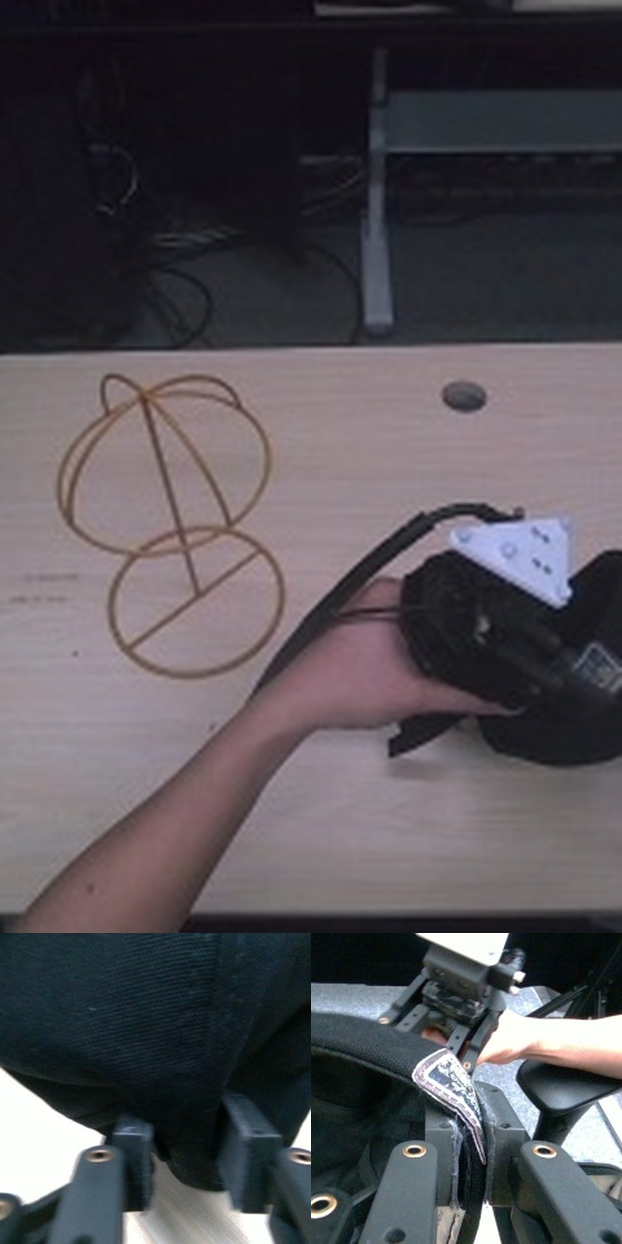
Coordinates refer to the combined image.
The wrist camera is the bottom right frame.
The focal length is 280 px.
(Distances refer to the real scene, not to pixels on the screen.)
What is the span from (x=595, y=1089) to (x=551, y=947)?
0.879 metres

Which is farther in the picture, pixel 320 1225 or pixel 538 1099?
pixel 538 1099

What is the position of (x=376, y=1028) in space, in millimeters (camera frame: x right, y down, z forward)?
(-30, -20, 91)

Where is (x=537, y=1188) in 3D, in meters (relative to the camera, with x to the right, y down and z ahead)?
(0.016, 0.023, 0.066)

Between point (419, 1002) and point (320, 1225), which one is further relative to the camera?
point (419, 1002)

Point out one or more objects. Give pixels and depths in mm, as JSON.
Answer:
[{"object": "woven label", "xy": [451, 1085], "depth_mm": 90}]

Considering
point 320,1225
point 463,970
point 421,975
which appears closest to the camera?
point 320,1225

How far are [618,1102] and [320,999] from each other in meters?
1.567

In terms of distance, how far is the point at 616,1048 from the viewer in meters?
0.359

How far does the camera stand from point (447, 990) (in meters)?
0.223

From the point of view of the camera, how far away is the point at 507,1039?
29.6 cm

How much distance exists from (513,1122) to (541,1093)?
28.9 centimetres

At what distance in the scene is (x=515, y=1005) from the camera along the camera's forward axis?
155.8 cm

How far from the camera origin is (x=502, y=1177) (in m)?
0.089

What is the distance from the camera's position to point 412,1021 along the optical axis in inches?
8.49

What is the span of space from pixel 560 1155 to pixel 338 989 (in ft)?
5.668

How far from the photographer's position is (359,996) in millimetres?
1526

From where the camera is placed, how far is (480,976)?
19.5 centimetres
